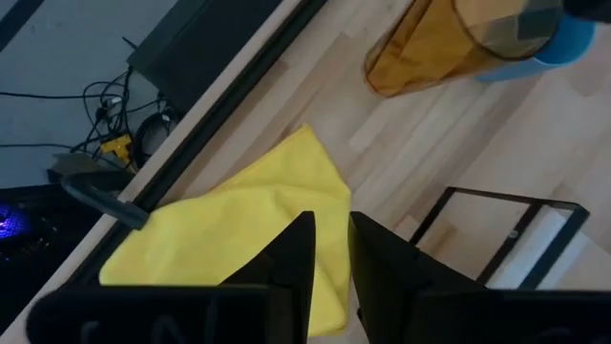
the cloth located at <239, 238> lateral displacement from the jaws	94 millimetres to the left
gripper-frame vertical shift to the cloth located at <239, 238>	143 millimetres down
